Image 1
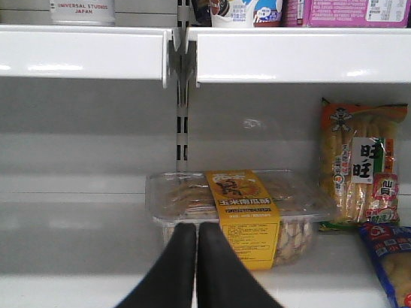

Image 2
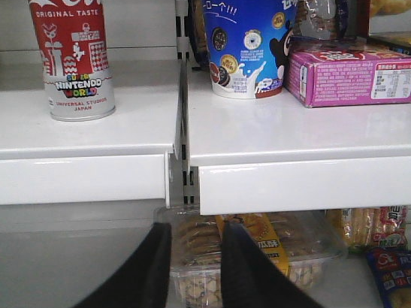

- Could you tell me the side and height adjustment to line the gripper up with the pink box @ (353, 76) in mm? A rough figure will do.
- Right 122 mm, then up 27 mm
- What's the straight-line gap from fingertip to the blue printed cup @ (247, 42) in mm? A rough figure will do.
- Roughly 232 mm
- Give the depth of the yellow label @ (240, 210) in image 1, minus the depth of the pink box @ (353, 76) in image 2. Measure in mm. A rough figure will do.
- 154 mm
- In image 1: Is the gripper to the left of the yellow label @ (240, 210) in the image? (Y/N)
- Y
